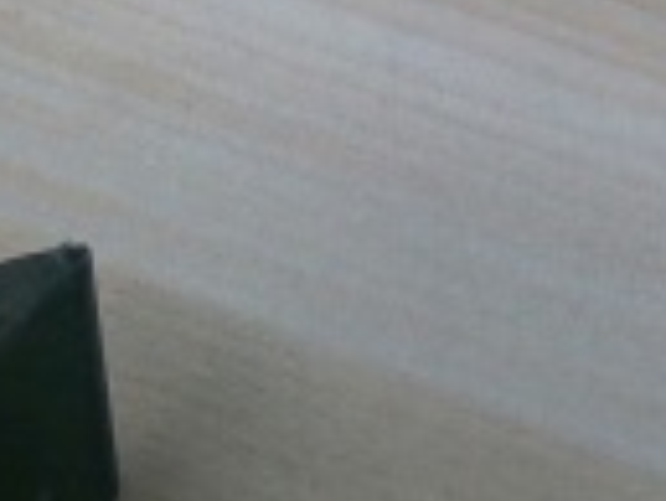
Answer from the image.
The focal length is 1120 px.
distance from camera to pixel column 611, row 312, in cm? Roughly 10.5 cm from the viewpoint.
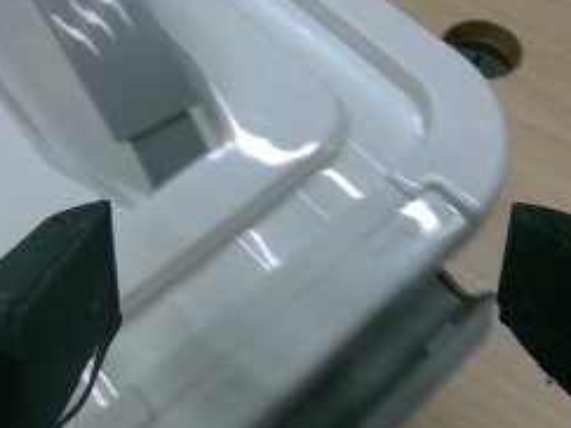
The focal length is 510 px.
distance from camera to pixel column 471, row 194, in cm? Roughly 14.4 cm from the viewpoint.
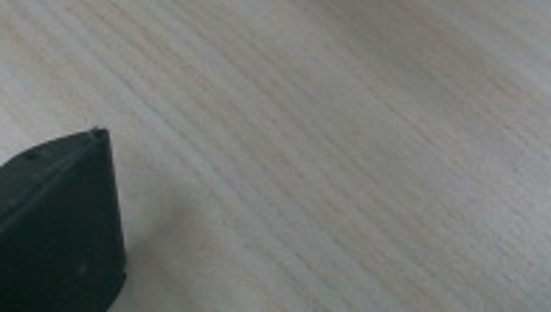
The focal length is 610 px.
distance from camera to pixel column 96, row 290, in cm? Roughly 8.2 cm from the viewpoint.
